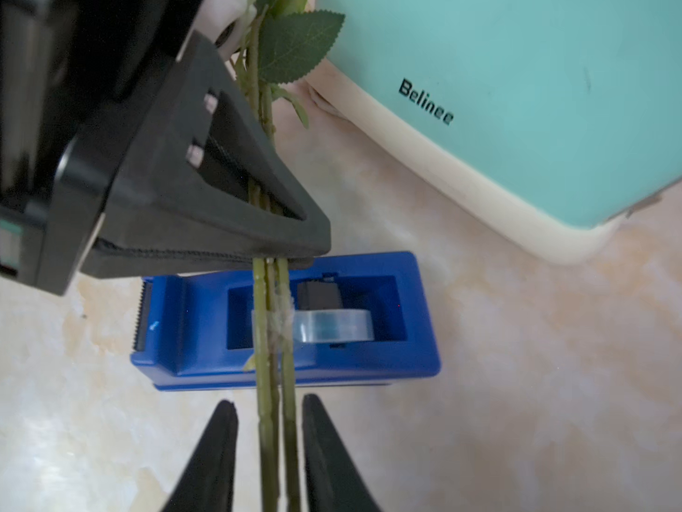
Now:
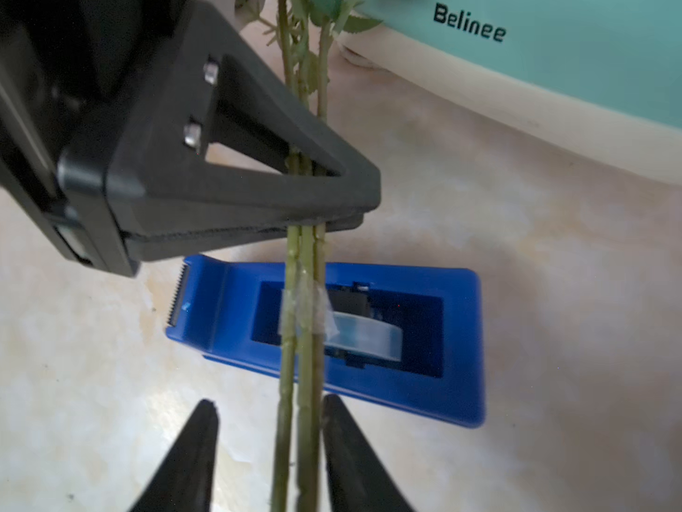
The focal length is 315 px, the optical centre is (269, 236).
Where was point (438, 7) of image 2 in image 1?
[404, 82]
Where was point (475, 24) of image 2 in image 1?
[431, 105]
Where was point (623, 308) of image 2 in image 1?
[511, 352]
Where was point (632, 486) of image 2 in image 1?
[512, 499]
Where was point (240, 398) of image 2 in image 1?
[178, 420]
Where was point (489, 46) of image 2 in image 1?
[438, 126]
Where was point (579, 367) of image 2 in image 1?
[480, 399]
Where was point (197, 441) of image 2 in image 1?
on the gripper
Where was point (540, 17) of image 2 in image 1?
[480, 113]
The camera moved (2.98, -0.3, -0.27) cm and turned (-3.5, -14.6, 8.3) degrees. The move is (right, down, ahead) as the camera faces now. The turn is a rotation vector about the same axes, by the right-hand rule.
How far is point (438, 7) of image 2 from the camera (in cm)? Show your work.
In image 1: (404, 82)
Lens distortion: small, but non-square pixels can throw off triangulation
Depth by eye ≈ 19.1 cm
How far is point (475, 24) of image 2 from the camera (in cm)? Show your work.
In image 1: (431, 105)
Lens distortion: small, but non-square pixels can throw off triangulation
Depth by eye ≈ 18.1 cm
